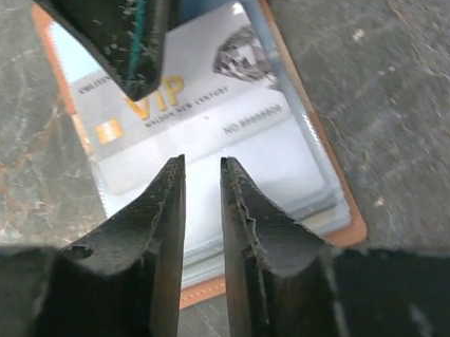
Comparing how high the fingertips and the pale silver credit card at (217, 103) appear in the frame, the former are lower.
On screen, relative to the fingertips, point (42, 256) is lower.
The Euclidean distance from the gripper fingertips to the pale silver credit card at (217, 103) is 0.05 metres.
